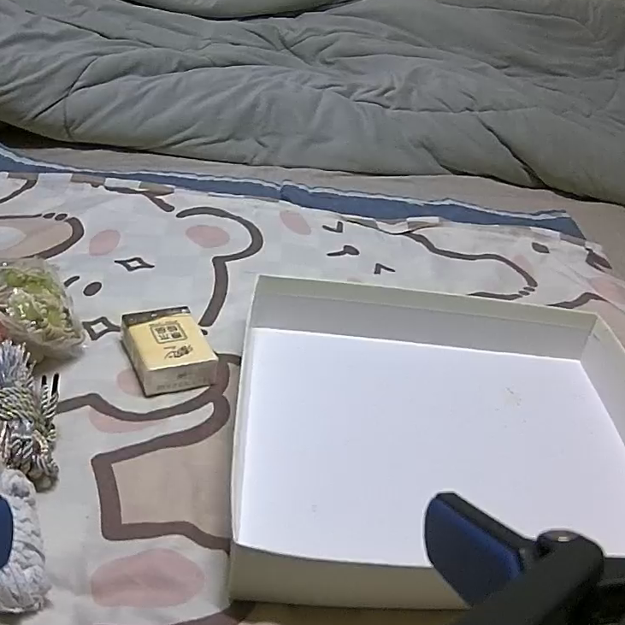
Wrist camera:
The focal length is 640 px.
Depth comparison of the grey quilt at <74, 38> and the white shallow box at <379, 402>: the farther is the grey quilt.
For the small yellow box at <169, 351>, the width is 5.8 centimeters.
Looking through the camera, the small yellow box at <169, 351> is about 45.5 centimeters away.
